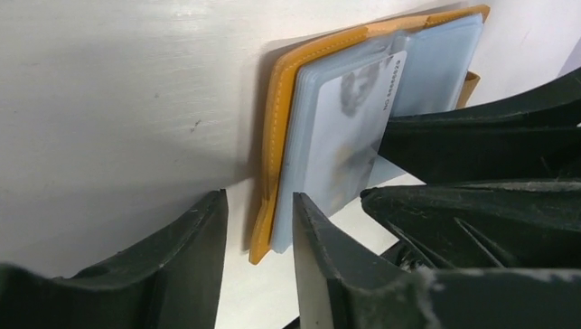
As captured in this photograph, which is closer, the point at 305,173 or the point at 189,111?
the point at 189,111

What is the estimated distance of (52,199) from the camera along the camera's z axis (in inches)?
3.89

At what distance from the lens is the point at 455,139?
203mm

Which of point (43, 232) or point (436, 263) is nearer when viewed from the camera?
point (43, 232)

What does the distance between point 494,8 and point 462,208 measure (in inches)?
6.68

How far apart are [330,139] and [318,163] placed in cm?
1.1

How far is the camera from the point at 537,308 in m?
0.033

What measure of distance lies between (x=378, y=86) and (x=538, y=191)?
75 millimetres

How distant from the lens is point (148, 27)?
9.3 cm

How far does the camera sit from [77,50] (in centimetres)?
8.4

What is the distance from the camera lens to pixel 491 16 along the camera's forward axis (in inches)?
10.30

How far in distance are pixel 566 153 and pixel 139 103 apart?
0.204 metres

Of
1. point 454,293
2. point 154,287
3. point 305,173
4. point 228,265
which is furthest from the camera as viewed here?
point 228,265

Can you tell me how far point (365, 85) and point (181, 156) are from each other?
3.16 inches

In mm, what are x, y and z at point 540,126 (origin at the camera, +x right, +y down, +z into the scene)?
(122, -18, 196)

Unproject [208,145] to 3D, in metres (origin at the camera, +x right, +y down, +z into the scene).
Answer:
(-0.028, -0.006, 0.131)

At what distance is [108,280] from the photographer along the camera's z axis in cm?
6.4

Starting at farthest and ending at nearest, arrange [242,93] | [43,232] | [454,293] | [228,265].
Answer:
[228,265] > [242,93] > [43,232] > [454,293]

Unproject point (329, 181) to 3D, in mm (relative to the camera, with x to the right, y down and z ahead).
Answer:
(17, 8, 181)

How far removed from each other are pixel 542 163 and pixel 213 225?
17.7 cm

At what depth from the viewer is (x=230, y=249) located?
17.8 centimetres

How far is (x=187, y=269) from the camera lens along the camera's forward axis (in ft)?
0.264

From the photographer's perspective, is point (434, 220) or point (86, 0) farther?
point (434, 220)
